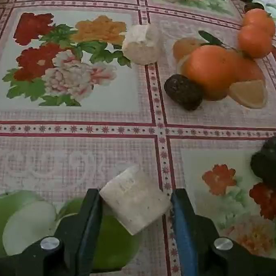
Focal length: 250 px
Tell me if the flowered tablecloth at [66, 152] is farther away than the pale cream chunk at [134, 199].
yes
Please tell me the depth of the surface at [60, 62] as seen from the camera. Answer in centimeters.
16.1 cm
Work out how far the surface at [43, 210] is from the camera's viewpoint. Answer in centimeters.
12.0 cm
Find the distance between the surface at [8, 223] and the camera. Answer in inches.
4.4 in
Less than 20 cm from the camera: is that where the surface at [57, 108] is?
yes
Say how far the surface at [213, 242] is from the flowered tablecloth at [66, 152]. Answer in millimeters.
91 mm
